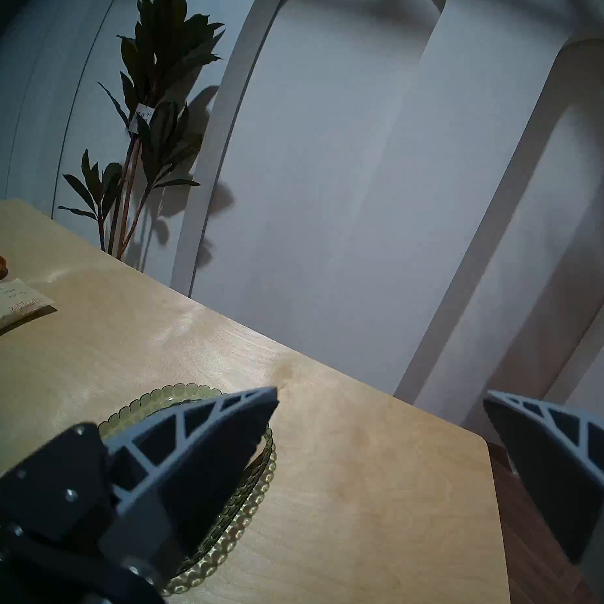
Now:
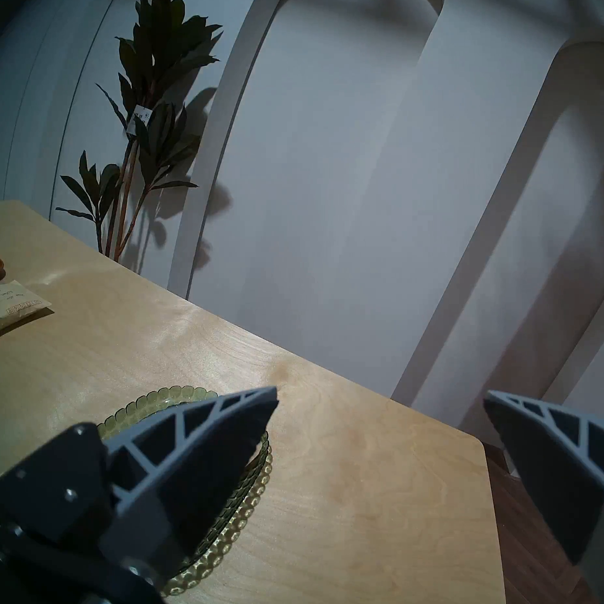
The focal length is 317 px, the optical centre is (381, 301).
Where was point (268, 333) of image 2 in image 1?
[270, 331]
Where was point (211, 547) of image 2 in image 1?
[216, 545]
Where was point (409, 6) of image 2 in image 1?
[411, 4]
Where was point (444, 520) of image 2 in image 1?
[448, 518]
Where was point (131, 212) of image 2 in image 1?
[133, 211]
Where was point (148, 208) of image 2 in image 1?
[150, 206]
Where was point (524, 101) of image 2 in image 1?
[527, 99]
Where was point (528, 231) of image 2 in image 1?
[531, 229]
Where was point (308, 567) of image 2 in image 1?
[312, 565]
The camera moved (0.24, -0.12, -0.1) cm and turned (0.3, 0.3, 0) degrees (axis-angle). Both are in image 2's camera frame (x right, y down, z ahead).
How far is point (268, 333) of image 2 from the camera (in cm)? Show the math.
Same point in image 1: (270, 331)
Lens distortion: small
Without the rotation = (270, 331) rotated by (-0.3, -0.3, 0) degrees = (268, 333)
Parallax in x = 268 - 268 = 0 px, too small to triangulate
Estimated depth ~ 180.0 cm
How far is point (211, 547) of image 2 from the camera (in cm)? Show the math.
Same point in image 1: (216, 545)
Lens distortion: too large to triangulate
Estimated depth ~ 22.3 cm
